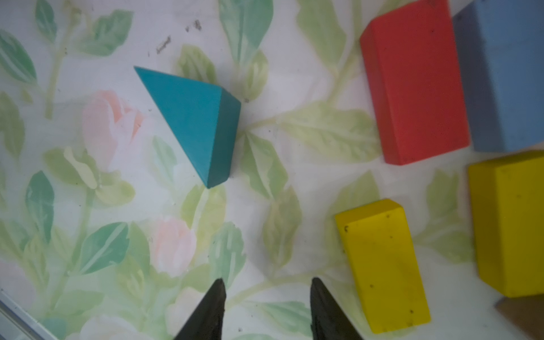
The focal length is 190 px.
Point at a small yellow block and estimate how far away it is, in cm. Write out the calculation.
Position in the image: (373, 227)
Endpoints: (354, 276), (415, 257)
Size in pixels = √((415 - 354)² + (276 - 257)²) = 64 px
Actual size ≈ 3.1 cm
Distance = focal length · actual size / size in pixels = 190 · 3.1 / 64 = 9.2 cm
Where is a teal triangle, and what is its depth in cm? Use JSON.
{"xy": [187, 101], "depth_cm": 8.1}
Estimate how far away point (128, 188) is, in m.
0.12
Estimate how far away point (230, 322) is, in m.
0.13
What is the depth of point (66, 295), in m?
0.15
